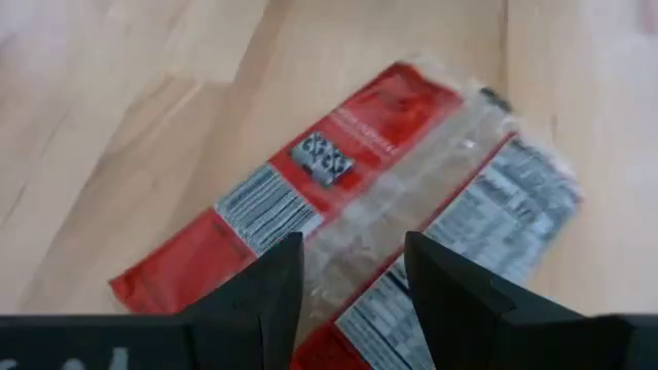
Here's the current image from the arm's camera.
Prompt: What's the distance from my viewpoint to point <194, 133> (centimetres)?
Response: Estimated at 15.9 centimeters.

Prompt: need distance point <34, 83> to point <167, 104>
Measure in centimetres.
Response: About 7.6 centimeters apart.

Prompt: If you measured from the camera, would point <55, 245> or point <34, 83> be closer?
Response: Going with point <55, 245>.

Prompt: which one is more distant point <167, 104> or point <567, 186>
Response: Point <167, 104> is farther.

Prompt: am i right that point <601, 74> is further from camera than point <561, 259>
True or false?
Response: True

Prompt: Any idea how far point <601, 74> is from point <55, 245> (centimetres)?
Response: About 27.1 centimeters.

